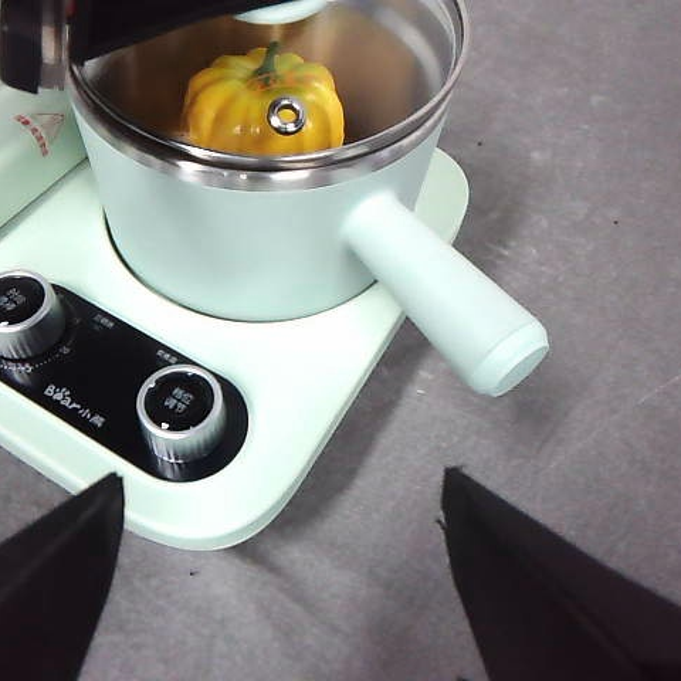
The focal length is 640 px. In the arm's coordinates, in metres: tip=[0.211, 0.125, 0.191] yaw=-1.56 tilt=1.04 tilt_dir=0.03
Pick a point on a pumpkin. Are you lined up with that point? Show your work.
Pumpkin: pixel (263, 100)
Where the gripper would land if lowered straight down: (290, 678)
Offset right in the image: about -0.012 m
Offset up in the image: about 0.218 m
Image right, in the arm's axes = (cos(yaw), sin(yaw)) = (cos(-1.56), sin(-1.56)) = (0.011, -1.000)
Image up, in the arm's axes = (-sin(yaw), cos(yaw)) = (1.000, 0.011)
Move = offset right * image right + offset up * image up = -0.012 * (0.011, -1.000) + 0.218 * (1.000, 0.011) = (0.218, 0.014) m
Target = tip + move = (0.211, 0.125) + (0.218, 0.014) = (0.429, 0.139) m
Length of the move = sqrt(0.218^2 + 0.014^2) = 0.218 m
Lined up (within 0.02 m)? 0.218 >= 0.02, so no
